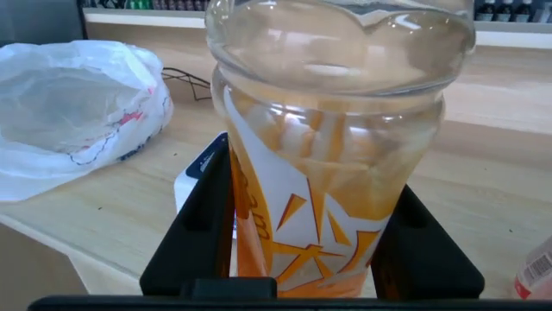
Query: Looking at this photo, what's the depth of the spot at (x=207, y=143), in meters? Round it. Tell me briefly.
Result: The estimated depth of the spot at (x=207, y=143) from the camera is 0.47 m.
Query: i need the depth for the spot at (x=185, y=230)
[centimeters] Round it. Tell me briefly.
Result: Looking through the camera, the spot at (x=185, y=230) is about 8 cm away.
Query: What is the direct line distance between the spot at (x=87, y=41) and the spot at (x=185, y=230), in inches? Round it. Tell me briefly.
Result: The straight-line distance between the spot at (x=87, y=41) and the spot at (x=185, y=230) is 23 in.
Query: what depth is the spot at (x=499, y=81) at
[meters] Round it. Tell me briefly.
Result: The z-distance from the camera to the spot at (x=499, y=81) is 0.44 m.
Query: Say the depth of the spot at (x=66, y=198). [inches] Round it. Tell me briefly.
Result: The distance from the camera to the spot at (x=66, y=198) is 14 in.
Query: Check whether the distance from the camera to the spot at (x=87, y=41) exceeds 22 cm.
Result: Yes.
